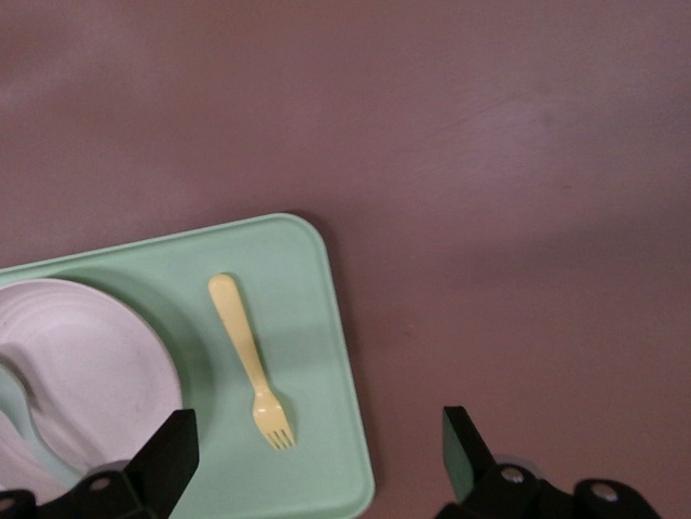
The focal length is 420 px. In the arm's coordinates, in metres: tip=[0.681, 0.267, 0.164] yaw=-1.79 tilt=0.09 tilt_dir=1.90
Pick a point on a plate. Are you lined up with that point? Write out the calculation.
Plate: at (99, 373)
Where the gripper would land: (348, 302)
Offset right in the image ~ -0.208 m
Offset up in the image ~ -0.061 m
Image right, in the arm's axes = (cos(yaw), sin(yaw)) = (cos(-1.79), sin(-1.79)) = (-0.217, -0.976)
Image up, in the arm's axes = (-sin(yaw), cos(yaw)) = (0.976, -0.217)
Move = offset right * image right + offset up * image up = -0.208 * (-0.217, -0.976) + (-0.061) * (0.976, -0.217) = (-0.014, 0.216) m
New position = tip + move = (0.681, 0.267) + (-0.014, 0.216) = (0.667, 0.483) m
Distance to move = sqrt((-0.014)**2 + 0.216**2) = 0.216 m
Lined up (within 0.02 m)? 0.216 >= 0.02, so no
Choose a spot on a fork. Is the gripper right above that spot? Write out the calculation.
Fork: at (267, 411)
Where the gripper would land: (348, 302)
Offset right in the image ~ -0.068 m
Offset up in the image ~ -0.091 m
Image right, in the arm's axes = (cos(yaw), sin(yaw)) = (cos(-1.79), sin(-1.79)) = (-0.217, -0.976)
Image up, in the arm's axes = (-sin(yaw), cos(yaw)) = (0.976, -0.217)
Move = offset right * image right + offset up * image up = -0.068 * (-0.217, -0.976) + (-0.091) * (0.976, -0.217) = (-0.074, 0.086) m
New position = tip + move = (0.681, 0.267) + (-0.074, 0.086) = (0.607, 0.353) m
Distance to move = sqrt((-0.074)**2 + 0.086**2) = 0.113 m
Lined up (within 0.02 m)? 0.113 >= 0.02, so no
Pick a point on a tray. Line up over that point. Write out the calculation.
Tray: at (274, 253)
Where the gripper would land: (348, 302)
Offset right in the image ~ -0.056 m
Offset up in the image ~ 0.040 m
Image right, in the arm's axes = (cos(yaw), sin(yaw)) = (cos(-1.79), sin(-1.79)) = (-0.217, -0.976)
Image up, in the arm's axes = (-sin(yaw), cos(yaw)) = (0.976, -0.217)
Move = offset right * image right + offset up * image up = -0.056 * (-0.217, -0.976) + 0.040 * (0.976, -0.217) = (0.051, 0.046) m
New position = tip + move = (0.681, 0.267) + (0.051, 0.046) = (0.732, 0.313) m
Distance to move = sqrt(0.051**2 + 0.046**2) = 0.069 m
Lined up already (within 0.02 m)? 0.069 >= 0.02, so no
